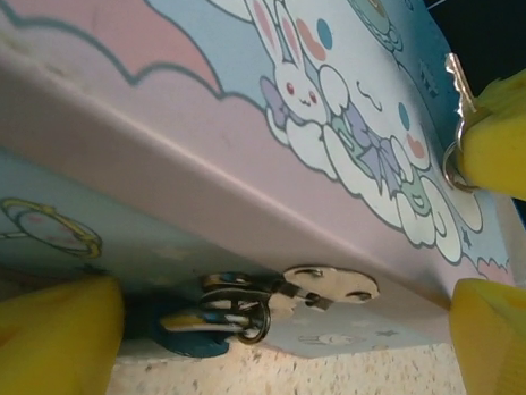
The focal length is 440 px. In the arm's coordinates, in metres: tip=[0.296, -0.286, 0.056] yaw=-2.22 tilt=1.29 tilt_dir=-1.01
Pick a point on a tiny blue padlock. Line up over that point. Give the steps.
Tiny blue padlock: at (188, 324)
Spot straight below the gripper: (284, 301)
Offset right in the image ≈ -0.011 m
Offset up in the image ≈ -0.005 m
Image right, in the arm's axes = (cos(yaw), sin(yaw)) = (cos(-2.22), sin(-2.22)) = (-0.605, -0.797)
Image up, in the arm's axes = (-sin(yaw), cos(yaw)) = (0.797, -0.605)
Move = offset right * image right + offset up * image up = -0.011 * (-0.605, -0.797) + (-0.005) * (0.797, -0.605) = (0.003, 0.012) m
Goal = tip + move = (0.296, -0.286) + (0.003, 0.012) = (0.299, -0.274) m
Length of the move = sqrt(0.003^2 + 0.012^2) = 0.012 m
Lined up already (within 0.02 m)? 0.012 < 0.02, so yes
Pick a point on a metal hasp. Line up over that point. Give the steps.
Metal hasp: at (330, 285)
Spot straight below the gripper: (284, 301)
Offset right in the image ≈ -0.005 m (measured in the arm's xy plane; from this camera angle, the point appears right of the landing spot)
Offset up in the image ≈ -0.001 m
Image right, in the arm's axes = (cos(yaw), sin(yaw)) = (cos(-2.22), sin(-2.22)) = (-0.605, -0.797)
Image up, in the arm's axes = (-sin(yaw), cos(yaw)) = (0.797, -0.605)
Move = offset right * image right + offset up * image up = -0.005 * (-0.605, -0.797) + (-0.001) * (0.797, -0.605) = (0.002, 0.005) m
Goal = tip + move = (0.296, -0.286) + (0.002, 0.005) = (0.298, -0.281) m
Length of the move = sqrt(0.002^2 + 0.005^2) = 0.005 m
Lined up already (within 0.02 m)? 0.005 < 0.02, so yes
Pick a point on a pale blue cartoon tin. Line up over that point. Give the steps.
Pale blue cartoon tin: at (255, 15)
Spot straight below the gripper: (284, 301)
Offset right in the image ≈ -0.041 m
Offset up in the image ≈ 0.031 m
Image right, in the arm's axes = (cos(yaw), sin(yaw)) = (cos(-2.22), sin(-2.22)) = (-0.605, -0.797)
Image up, in the arm's axes = (-sin(yaw), cos(yaw)) = (0.797, -0.605)
Move = offset right * image right + offset up * image up = -0.041 * (-0.605, -0.797) + 0.031 * (0.797, -0.605) = (0.050, 0.014) m
Goal = tip + move = (0.296, -0.286) + (0.050, 0.014) = (0.346, -0.272) m
Length of the move = sqrt(0.050^2 + 0.014^2) = 0.052 m
Lined up already (within 0.02 m)? 0.052 >= 0.02, so no
